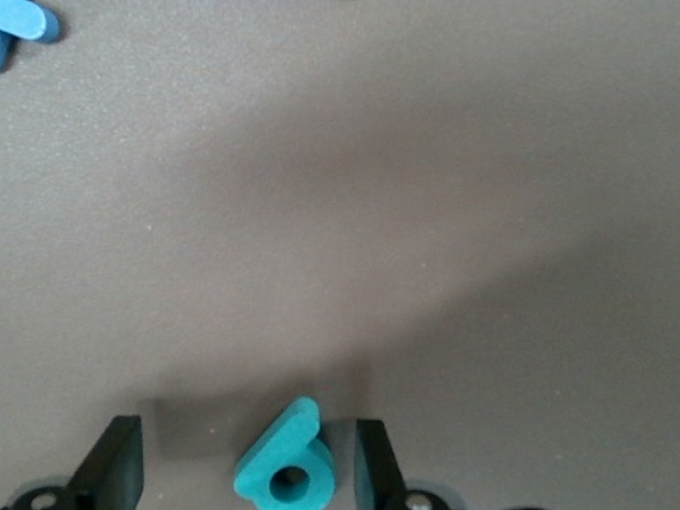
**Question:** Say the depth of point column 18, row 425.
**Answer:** 16.2 cm

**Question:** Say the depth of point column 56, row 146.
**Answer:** 14.4 cm

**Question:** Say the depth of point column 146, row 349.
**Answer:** 15.8 cm

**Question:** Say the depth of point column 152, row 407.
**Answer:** 16.2 cm

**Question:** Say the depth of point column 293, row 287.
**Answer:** 15.5 cm

